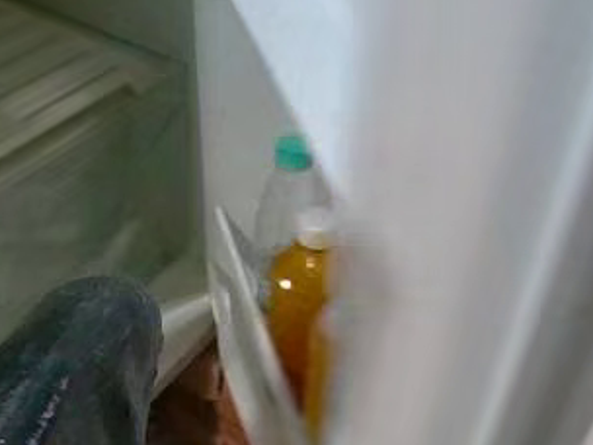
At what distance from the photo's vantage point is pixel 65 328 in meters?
0.076

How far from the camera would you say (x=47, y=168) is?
614 mm

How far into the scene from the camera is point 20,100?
2.029ft

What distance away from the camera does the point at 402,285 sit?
26.3cm

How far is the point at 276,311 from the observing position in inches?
19.12

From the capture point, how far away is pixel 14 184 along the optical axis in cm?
59.0

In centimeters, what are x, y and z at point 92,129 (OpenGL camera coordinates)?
(-15.7, 7.1, -63.3)

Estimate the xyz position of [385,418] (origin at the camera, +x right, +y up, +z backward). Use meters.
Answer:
(0.035, -0.077, -0.304)

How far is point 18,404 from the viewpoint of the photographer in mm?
67

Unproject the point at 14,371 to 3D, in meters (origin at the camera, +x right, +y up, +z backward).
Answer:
(-0.024, -0.013, -0.069)

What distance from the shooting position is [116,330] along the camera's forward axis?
0.081 metres

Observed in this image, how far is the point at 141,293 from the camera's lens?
10.4cm
